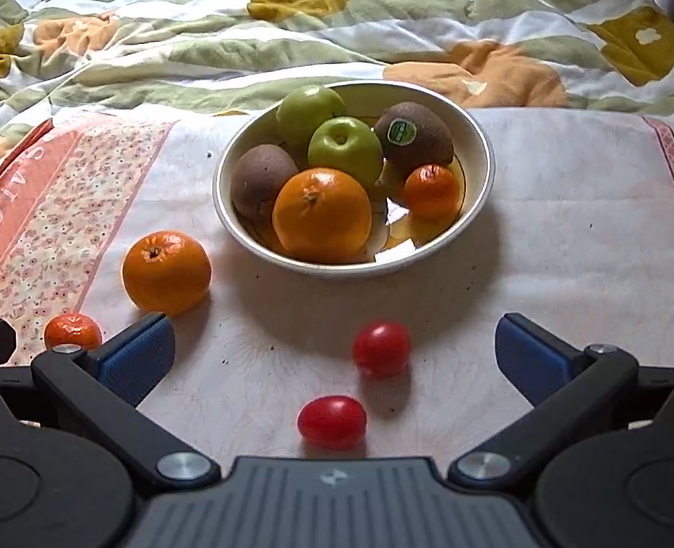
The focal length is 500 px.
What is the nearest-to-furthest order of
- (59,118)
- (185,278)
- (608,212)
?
(185,278), (608,212), (59,118)

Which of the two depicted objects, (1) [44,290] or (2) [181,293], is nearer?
(2) [181,293]

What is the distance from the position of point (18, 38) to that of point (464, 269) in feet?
3.931

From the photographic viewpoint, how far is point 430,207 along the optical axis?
329 millimetres

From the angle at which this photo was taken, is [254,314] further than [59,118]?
No

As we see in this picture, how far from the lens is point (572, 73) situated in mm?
695

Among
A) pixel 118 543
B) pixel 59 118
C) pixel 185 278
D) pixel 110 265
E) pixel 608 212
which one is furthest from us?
pixel 59 118

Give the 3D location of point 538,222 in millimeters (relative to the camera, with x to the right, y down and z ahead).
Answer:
(141, -33, 339)

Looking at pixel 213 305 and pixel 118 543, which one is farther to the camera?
pixel 213 305

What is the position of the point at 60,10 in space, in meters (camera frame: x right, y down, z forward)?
(-0.750, -0.679, 1.091)

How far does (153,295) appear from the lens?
0.307 meters

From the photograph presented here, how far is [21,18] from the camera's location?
1.074 meters

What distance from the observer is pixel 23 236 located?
15.69 inches

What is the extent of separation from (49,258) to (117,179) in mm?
99

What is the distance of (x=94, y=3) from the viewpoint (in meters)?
1.113

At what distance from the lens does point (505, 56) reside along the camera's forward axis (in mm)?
749

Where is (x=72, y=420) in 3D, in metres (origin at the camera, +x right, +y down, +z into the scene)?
(-0.042, 0.025, 0.073)

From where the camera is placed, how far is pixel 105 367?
0.321 ft

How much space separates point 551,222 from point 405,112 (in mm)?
132

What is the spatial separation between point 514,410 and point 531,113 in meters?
0.271

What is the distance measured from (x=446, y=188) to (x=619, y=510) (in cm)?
29.2

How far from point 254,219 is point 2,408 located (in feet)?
0.940

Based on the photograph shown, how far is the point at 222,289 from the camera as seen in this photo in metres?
0.341
